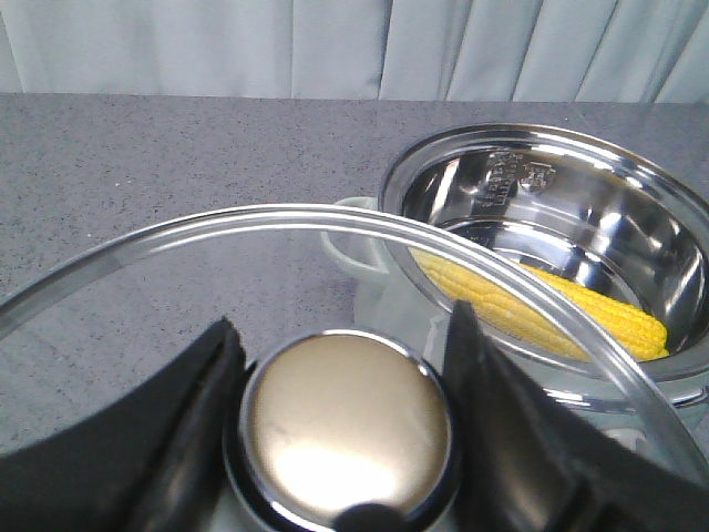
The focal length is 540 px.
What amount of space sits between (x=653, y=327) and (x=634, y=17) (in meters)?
0.521

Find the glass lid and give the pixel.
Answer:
(166, 298)

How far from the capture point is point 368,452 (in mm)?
93

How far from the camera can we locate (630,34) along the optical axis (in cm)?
72.0

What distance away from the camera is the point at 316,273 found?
48.5 centimetres

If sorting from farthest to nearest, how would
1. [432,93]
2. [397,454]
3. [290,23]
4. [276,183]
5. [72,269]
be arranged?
[432,93], [290,23], [276,183], [72,269], [397,454]

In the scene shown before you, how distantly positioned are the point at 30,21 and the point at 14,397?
0.434 metres

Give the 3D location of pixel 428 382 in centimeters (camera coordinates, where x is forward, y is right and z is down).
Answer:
(10.4, 1.4, 2.7)

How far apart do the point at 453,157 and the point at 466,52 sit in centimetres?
34.4

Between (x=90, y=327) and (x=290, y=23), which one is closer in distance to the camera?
(x=90, y=327)

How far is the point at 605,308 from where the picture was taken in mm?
354

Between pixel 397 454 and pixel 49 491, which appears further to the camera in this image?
pixel 397 454

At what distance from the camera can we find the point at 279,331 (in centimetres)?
43.3

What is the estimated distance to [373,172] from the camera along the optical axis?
2.004ft

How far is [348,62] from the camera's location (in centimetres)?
68.9

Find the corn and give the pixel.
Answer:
[607,318]

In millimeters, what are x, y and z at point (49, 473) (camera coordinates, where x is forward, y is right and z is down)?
(65, -36, 28)

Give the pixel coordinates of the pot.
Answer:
(404, 315)

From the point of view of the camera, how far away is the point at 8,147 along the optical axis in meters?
0.582

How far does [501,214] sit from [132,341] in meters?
0.312
